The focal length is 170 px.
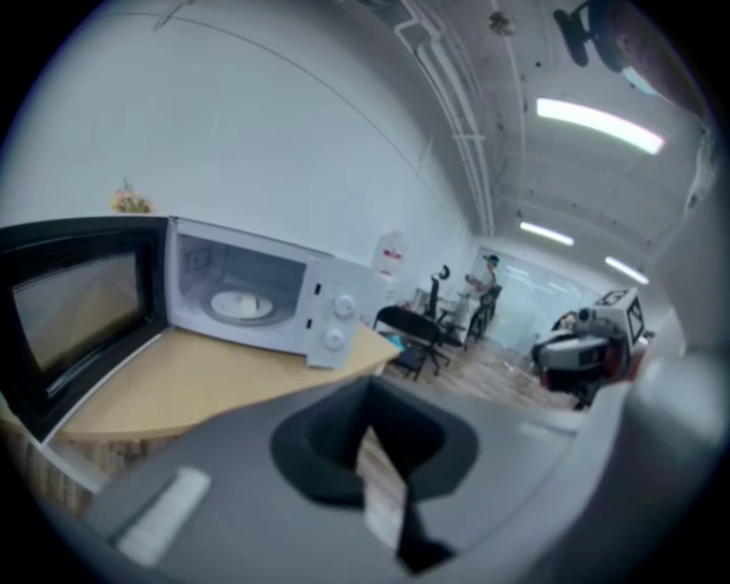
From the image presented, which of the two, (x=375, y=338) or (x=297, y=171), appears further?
(x=297, y=171)

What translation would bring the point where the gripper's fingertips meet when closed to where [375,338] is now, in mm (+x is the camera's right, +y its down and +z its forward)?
(17, 115, 486)

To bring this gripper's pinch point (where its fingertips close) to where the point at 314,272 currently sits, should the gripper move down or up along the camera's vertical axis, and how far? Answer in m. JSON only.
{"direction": "up", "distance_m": 0.089}

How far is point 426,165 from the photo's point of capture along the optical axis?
190.6 cm

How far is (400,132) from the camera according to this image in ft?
4.647

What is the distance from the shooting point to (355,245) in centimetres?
153.3

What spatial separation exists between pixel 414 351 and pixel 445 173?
271.2 centimetres

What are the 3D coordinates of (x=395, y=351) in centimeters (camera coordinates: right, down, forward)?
(8.7, 20.2, 54.5)

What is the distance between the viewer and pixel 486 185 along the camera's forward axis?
228.2cm

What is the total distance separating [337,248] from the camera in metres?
1.387

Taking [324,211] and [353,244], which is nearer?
[324,211]

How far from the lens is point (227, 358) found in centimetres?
27.7

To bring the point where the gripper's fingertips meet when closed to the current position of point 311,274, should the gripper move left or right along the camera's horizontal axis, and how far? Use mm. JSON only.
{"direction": "left", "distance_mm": 116}

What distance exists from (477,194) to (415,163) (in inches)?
67.86

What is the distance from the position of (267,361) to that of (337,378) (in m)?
0.156

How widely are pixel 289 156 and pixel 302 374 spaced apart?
1.200m

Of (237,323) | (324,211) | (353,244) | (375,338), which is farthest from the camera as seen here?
(353,244)

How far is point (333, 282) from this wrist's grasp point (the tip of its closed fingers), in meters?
0.218

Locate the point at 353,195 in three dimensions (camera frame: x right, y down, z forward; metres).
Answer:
(-0.131, -0.791, 1.317)

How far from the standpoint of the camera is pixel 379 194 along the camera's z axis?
60.10 inches

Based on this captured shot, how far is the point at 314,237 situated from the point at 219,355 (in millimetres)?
1065

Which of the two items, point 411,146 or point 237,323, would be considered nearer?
point 237,323

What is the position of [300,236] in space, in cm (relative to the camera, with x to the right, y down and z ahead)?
(-47.2, -37.5, 111.5)

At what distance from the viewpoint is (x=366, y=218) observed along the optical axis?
1.515m

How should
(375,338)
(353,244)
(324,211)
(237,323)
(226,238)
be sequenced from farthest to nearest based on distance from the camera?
1. (353,244)
2. (324,211)
3. (375,338)
4. (237,323)
5. (226,238)

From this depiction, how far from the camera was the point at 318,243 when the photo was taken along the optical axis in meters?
1.241

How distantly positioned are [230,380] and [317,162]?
1.304 m
